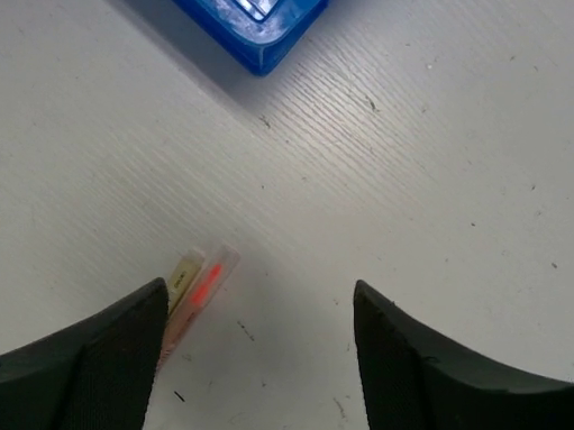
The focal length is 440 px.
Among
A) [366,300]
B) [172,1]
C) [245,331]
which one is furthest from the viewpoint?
[245,331]

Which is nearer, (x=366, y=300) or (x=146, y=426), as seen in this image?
(x=366, y=300)

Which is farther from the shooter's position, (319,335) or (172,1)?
(319,335)

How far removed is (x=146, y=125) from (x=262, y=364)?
6.28 inches

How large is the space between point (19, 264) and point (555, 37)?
1.111 feet

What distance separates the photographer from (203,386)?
27.0cm

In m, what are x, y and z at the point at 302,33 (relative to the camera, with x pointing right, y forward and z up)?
(0.008, 0.246, 0.099)

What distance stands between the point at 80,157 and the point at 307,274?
0.488ft

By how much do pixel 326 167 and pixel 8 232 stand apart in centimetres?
19.1

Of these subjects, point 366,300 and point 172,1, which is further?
point 172,1

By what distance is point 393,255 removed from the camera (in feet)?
0.875

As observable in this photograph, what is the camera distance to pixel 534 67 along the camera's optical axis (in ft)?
0.848

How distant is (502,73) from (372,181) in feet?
0.315

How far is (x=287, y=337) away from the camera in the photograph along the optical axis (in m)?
0.269

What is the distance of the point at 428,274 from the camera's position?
0.883ft

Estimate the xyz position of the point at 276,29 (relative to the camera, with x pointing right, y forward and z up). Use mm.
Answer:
(-4, 170, 70)

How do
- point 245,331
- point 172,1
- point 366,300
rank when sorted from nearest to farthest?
point 366,300
point 172,1
point 245,331

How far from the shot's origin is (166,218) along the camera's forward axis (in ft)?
0.845

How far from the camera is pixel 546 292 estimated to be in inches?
10.80

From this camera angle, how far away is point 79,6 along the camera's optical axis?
0.795 ft

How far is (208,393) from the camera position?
27.1 centimetres

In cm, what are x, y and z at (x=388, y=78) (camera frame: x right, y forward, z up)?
(5.7, 25.5, 7.8)

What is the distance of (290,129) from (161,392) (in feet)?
0.593
